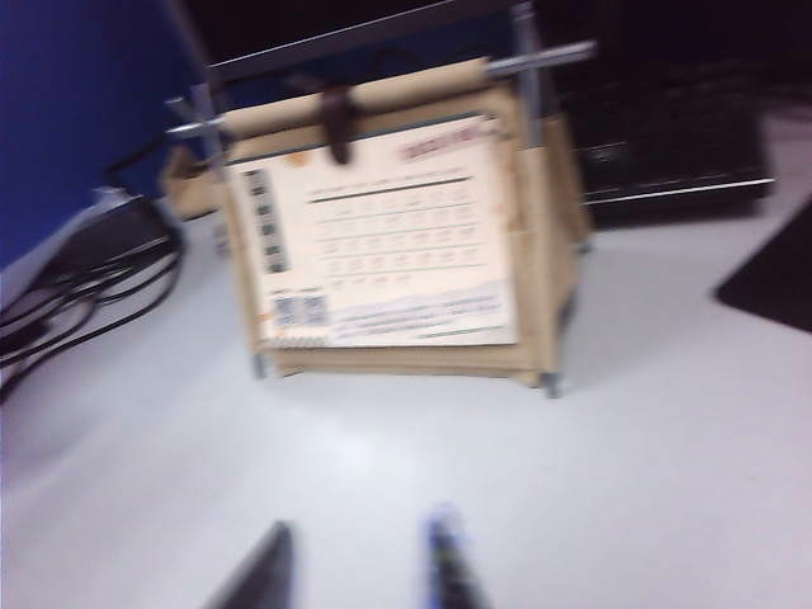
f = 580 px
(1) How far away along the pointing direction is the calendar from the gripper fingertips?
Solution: 8.6 inches
